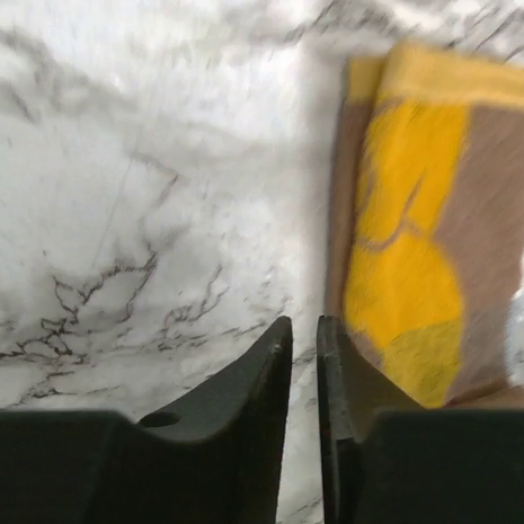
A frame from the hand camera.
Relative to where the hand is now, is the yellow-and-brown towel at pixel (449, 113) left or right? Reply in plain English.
The yellow-and-brown towel is positioned to the gripper's right.
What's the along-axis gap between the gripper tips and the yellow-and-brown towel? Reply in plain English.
Depth-wise, along the approach, the yellow-and-brown towel lies in front of the fingers by 9.9 centimetres.
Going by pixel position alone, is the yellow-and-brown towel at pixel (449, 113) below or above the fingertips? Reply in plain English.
In the photo, the yellow-and-brown towel at pixel (449, 113) is above the fingertips.
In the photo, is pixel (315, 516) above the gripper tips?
No.
